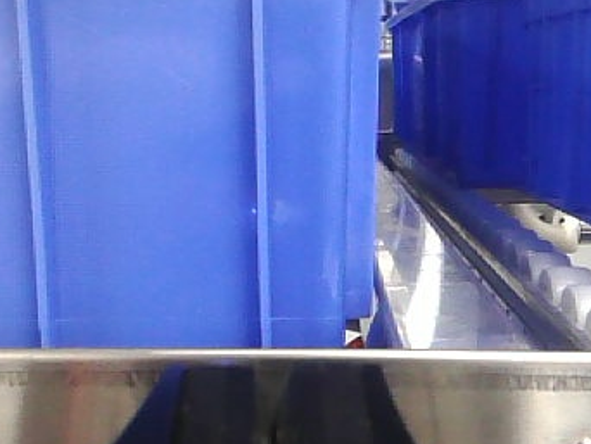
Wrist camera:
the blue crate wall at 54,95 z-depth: 234 mm
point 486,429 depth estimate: 248 mm
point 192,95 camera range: 240 mm
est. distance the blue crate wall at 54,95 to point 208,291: 73 mm
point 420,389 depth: 249 mm
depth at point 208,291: 258 mm
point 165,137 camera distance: 242 mm
